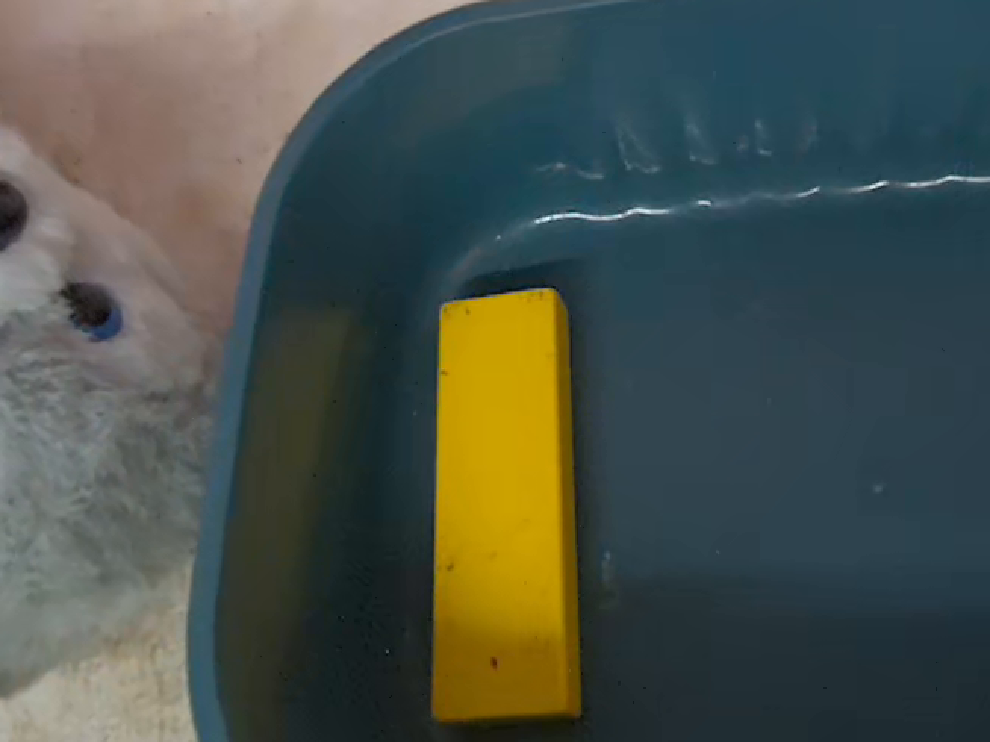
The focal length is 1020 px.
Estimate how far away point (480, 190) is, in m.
0.250
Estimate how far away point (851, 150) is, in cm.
24.1
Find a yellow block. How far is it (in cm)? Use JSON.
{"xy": [500, 339], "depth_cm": 23.9}
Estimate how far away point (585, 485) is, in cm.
23.5
